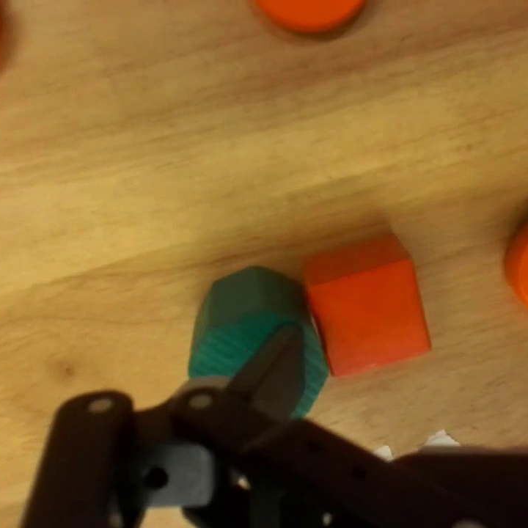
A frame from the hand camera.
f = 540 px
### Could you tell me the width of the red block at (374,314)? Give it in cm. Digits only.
3.1

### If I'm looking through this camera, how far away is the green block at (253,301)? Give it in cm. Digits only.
15.4

